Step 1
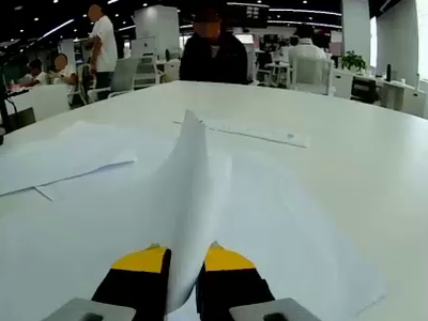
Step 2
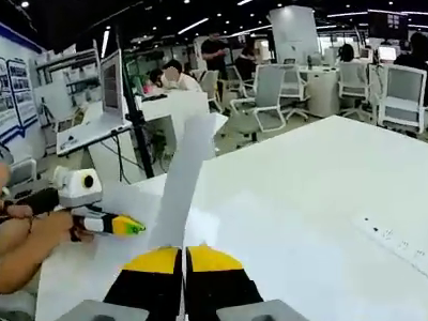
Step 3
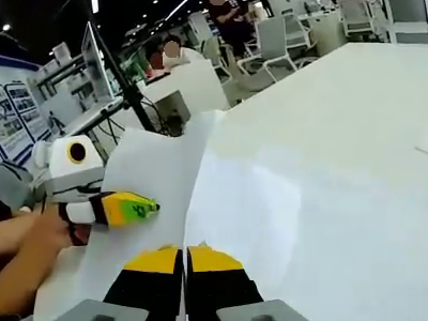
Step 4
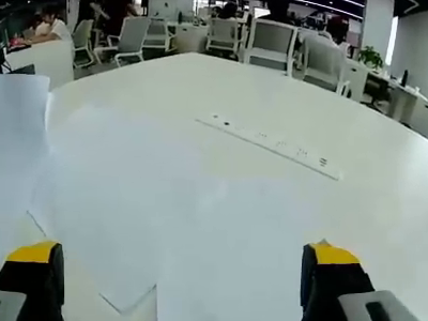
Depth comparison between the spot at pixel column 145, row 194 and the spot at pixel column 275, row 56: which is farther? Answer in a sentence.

Of the spot at pixel column 145, row 194 and the spot at pixel column 275, row 56, the camera is farther from the spot at pixel column 275, row 56.

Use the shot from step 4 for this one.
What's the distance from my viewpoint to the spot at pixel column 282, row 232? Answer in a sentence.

Looking through the camera, the spot at pixel column 282, row 232 is about 9.6 inches away.

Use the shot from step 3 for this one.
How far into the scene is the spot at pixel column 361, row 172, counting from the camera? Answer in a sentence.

Looking through the camera, the spot at pixel column 361, row 172 is about 9.2 inches away.

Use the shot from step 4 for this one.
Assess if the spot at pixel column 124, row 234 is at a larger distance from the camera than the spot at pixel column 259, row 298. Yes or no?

yes

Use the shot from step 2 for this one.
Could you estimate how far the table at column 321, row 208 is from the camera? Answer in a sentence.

The camera is separated from the table at column 321, row 208 by 16.8 inches.

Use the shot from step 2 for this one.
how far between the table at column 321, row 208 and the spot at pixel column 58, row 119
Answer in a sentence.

The actual distance between the table at column 321, row 208 and the spot at pixel column 58, row 119 is close to 182.0 inches.

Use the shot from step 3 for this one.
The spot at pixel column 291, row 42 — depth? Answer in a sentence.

The camera sees the spot at pixel column 291, row 42 at a depth of 109.2 inches.

